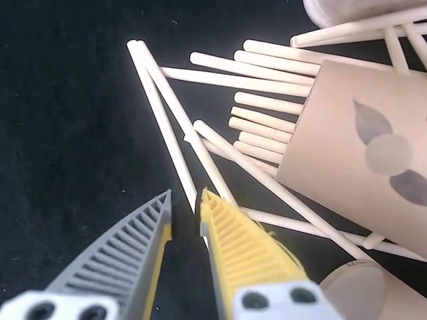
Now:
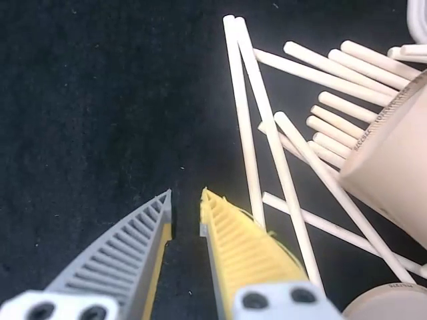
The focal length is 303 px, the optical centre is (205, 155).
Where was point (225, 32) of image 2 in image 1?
[131, 56]
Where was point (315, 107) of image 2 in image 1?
[233, 108]
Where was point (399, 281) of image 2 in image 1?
[353, 258]
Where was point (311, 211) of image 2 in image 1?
[250, 206]
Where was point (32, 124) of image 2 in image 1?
out of view
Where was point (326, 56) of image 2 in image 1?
[232, 59]
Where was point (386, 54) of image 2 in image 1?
[289, 44]
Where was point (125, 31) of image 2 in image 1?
[39, 74]
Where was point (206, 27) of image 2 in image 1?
[113, 55]
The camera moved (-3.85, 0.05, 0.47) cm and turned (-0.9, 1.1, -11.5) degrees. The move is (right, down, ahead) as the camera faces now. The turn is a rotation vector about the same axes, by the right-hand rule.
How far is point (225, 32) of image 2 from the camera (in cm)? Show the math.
Match in image 1: (131, 56)
Lens distortion: small
Without the rotation = (131, 56) rotated by (0.9, -1.1, 11.5) degrees = (146, 37)
Shift in x = 146 - 225 = -79 px
Pixels from centre = 146 - 205 = -59 px
Depth = (focal length * move right - pixels from centre * move ahead) / shift = (303 * (-3.85) - (-59) * 0.47) / (-79) = (-1166.55 - (-27.73)) / (-79) = -1138.82 / (-79) = 14.4 cm
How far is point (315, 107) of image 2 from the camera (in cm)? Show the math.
Match in image 1: (233, 108)
Lens distortion: small
Without the rotation = (233, 108) rotated by (0.9, -1.1, 11.5) degrees = (237, 109)
Shift in x = 237 - 315 = -78 px
Pixels from centre = 237 - 205 = 32 px
Depth = (focal length * move right - pixels from centre * move ahead) / shift = (303 * (-3.85) - 32 * 0.47) / (-78) = (-1166.55 - 15.04) / (-78) = -1181.59 / (-78) = 15.1 cm
